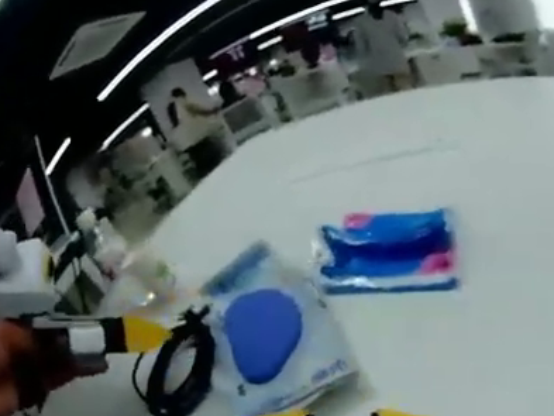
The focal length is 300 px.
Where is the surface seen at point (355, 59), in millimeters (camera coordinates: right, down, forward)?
(673, -1466, 2561)

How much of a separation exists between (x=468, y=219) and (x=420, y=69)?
3.04 metres

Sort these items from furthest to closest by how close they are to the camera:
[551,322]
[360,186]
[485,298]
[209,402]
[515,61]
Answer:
[515,61] > [360,186] > [209,402] > [485,298] > [551,322]

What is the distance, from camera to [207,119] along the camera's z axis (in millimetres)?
3137

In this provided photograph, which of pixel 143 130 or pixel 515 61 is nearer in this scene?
pixel 515 61

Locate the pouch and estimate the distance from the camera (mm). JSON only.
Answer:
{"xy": [389, 253], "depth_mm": 253}

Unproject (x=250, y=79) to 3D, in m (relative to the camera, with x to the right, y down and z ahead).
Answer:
(-0.348, -1.456, 3.145)

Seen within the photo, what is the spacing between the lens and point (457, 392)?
0.13m

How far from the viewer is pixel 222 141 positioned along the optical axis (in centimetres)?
323.8

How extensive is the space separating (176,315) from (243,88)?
3162 mm

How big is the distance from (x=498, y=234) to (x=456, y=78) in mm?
3210

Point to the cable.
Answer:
(178, 368)

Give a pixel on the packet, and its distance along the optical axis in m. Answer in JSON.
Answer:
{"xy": [269, 336], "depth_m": 0.238}

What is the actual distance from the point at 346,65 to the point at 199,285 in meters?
2.93

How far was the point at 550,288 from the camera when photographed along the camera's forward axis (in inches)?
5.83

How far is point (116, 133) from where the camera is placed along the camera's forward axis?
432.0 centimetres

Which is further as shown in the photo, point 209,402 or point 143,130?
point 143,130

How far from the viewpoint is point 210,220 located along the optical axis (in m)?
0.60

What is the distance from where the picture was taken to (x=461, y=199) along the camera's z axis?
0.961 ft

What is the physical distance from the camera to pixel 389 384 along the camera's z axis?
0.16 metres
